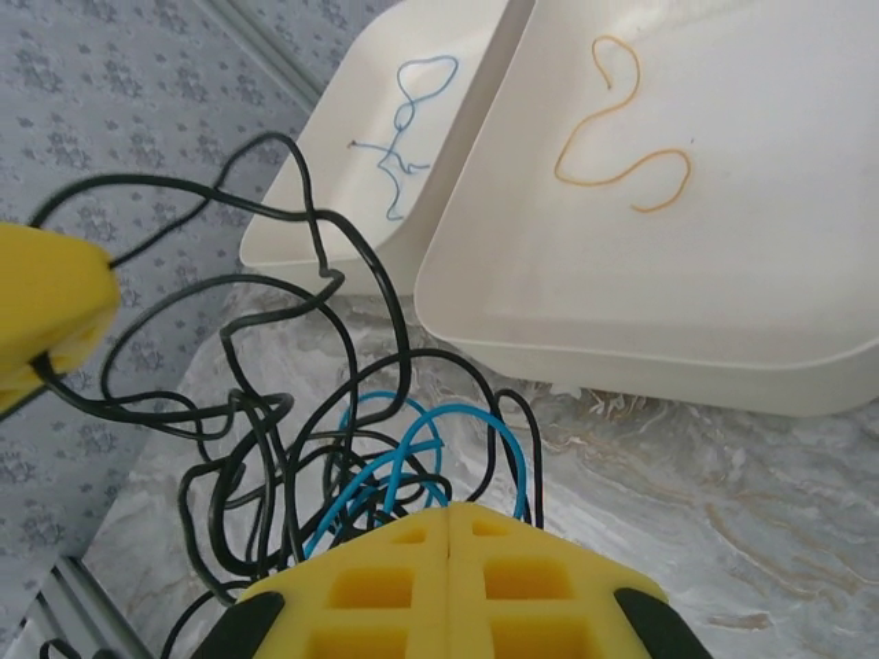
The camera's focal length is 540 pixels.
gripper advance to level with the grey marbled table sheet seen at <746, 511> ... 5 in
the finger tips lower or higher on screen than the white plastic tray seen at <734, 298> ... Lower
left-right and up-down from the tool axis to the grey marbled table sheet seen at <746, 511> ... Right by 5 in, then down by 4 in
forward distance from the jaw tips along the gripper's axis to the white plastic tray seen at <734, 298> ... 8 in
